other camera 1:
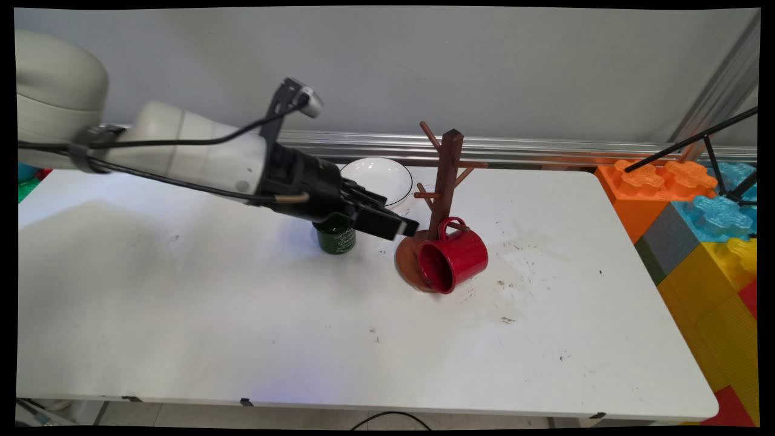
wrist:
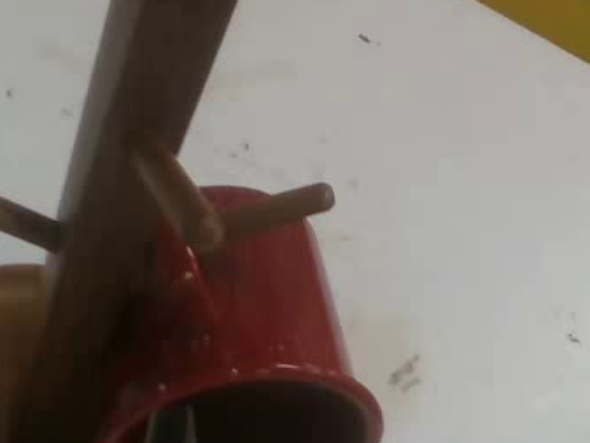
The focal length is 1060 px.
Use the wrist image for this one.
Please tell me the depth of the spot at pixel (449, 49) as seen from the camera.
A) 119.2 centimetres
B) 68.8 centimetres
B) 68.8 centimetres
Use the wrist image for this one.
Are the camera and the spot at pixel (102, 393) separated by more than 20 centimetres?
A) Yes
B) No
A) Yes
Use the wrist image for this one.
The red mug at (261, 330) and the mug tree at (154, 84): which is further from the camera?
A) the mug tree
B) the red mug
B) the red mug
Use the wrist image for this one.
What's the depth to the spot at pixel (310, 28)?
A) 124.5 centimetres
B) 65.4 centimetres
B) 65.4 centimetres
